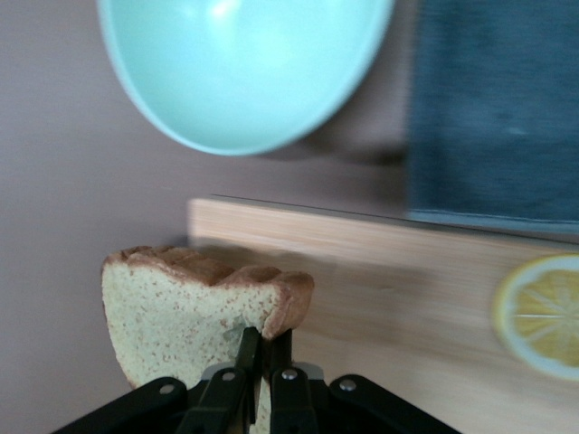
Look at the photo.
what depth is the spot at pixel (293, 62) at
Answer:
approx. 7.0 inches
Which one's further back, the spot at pixel (410, 223) or the spot at pixel (82, 297)?
Answer:
the spot at pixel (82, 297)
What is the direct line distance between the spot at pixel (35, 311) and the spot at pixel (466, 260)?
Answer:
approx. 15.2 inches
